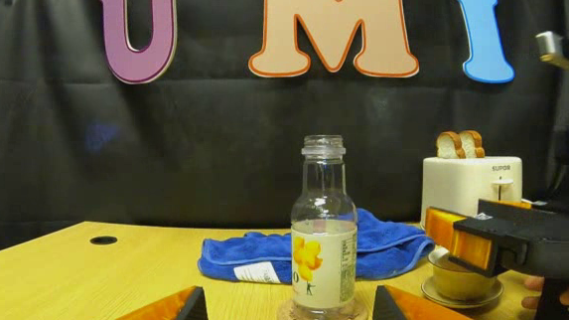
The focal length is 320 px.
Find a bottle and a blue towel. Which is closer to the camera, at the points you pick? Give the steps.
Bottle: pixel (324, 212), depth ~ 25.8 cm
Blue towel: pixel (248, 256), depth ~ 42.3 cm
Depths: 25.8 < 42.3
Closer: bottle
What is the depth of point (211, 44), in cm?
59.6
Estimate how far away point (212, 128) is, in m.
0.63
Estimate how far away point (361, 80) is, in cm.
62.2
